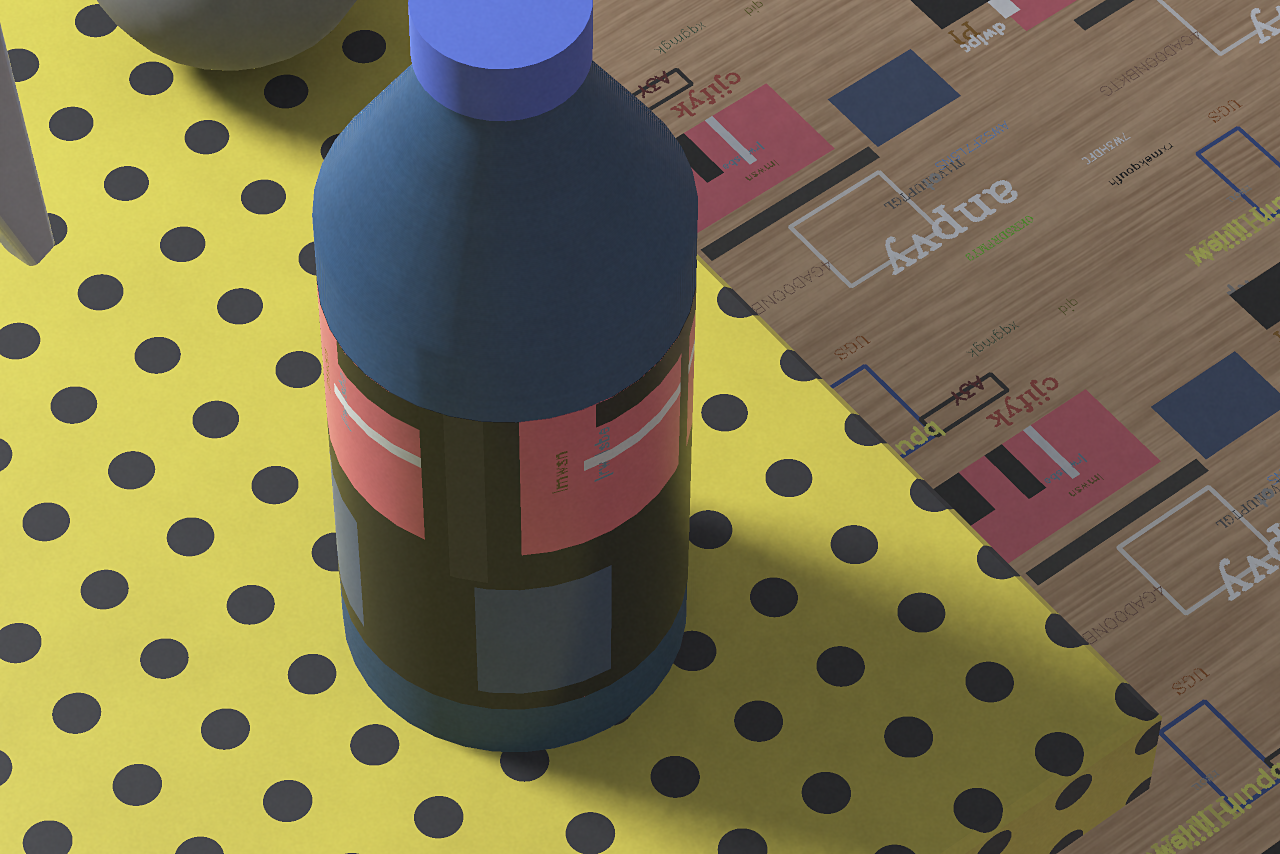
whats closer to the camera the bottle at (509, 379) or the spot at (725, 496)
the bottle at (509, 379)

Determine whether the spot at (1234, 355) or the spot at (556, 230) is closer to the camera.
the spot at (556, 230)

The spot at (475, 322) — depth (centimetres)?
~78.5 centimeters

